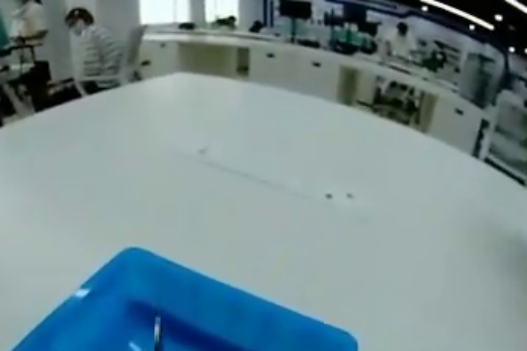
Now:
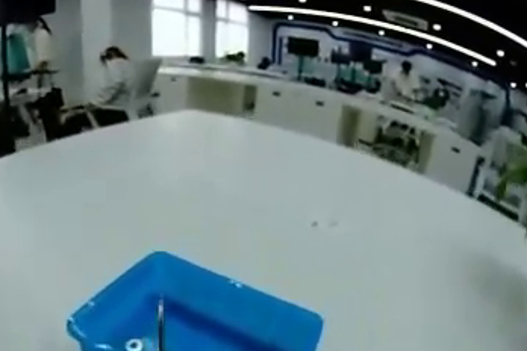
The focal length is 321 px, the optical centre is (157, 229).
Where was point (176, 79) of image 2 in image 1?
[166, 45]
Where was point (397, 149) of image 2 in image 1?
[397, 110]
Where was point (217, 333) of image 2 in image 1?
[211, 350]
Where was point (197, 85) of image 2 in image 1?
[188, 50]
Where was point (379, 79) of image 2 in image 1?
[374, 40]
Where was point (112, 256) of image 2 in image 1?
[83, 248]
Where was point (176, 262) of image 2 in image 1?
[153, 261]
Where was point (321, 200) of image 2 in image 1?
[330, 167]
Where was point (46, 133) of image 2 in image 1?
[34, 109]
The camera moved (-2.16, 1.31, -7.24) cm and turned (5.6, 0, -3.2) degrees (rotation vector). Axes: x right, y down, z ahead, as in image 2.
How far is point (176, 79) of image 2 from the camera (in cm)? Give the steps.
Match in image 1: (166, 45)
Lens distortion: too large to triangulate
Depth ≈ 301.2 cm
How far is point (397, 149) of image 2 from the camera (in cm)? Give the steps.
Match in image 1: (397, 110)
Lens distortion: too large to triangulate
Depth ≈ 336.5 cm
